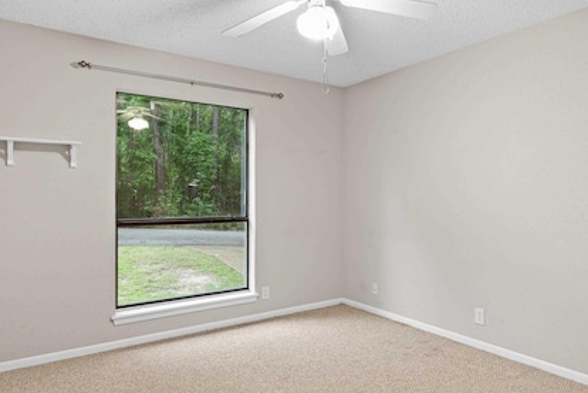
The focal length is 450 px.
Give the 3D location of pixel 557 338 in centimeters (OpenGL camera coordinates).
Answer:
(176, -95, -287)

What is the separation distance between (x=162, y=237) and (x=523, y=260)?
2870mm

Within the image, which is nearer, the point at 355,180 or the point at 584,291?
the point at 584,291

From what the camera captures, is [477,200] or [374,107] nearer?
[477,200]

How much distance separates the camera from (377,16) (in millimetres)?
2925

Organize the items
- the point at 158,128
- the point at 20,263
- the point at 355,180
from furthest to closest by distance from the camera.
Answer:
the point at 355,180 > the point at 158,128 > the point at 20,263

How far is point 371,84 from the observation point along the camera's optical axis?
4.44 metres

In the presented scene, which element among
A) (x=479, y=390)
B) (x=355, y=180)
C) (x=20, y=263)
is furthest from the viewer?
(x=355, y=180)

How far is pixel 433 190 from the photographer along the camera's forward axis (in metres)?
3.79

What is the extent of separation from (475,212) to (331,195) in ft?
5.48

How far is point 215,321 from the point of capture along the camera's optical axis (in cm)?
406

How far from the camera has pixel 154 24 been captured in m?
3.20

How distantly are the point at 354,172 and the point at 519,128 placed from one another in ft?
6.06

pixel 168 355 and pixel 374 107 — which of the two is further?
pixel 374 107

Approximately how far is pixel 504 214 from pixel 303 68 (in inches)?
85.7

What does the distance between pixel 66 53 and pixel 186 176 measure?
1286 mm

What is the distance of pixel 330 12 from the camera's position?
2.26 metres

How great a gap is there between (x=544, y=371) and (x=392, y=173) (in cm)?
204

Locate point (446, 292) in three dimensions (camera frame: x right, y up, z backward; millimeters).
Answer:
(1279, -806, -3668)

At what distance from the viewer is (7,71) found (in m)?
3.21

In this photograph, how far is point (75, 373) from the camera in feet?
10.2

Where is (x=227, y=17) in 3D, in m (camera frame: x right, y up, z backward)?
(-0.43, 1.18, -3.04)

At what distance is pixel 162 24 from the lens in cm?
320
